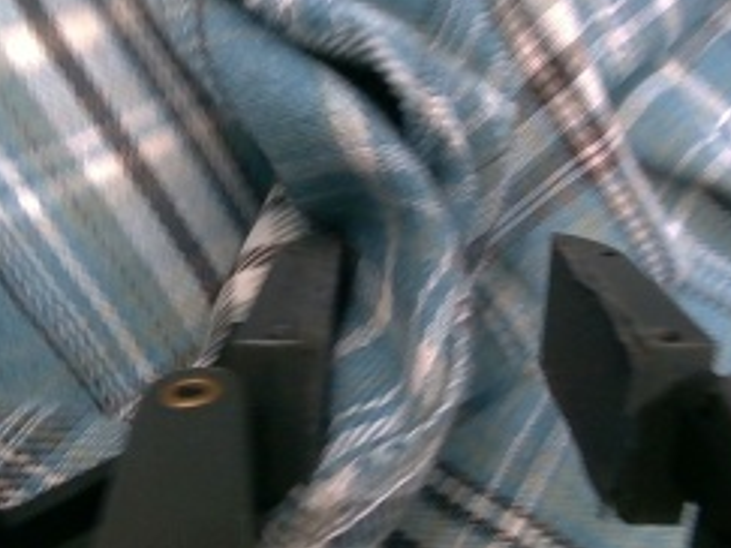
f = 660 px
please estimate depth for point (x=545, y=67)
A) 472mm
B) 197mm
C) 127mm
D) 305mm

C

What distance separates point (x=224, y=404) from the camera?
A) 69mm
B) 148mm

A

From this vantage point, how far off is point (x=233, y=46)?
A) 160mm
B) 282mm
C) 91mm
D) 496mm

C

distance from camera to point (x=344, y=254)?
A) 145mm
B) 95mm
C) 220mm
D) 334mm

B

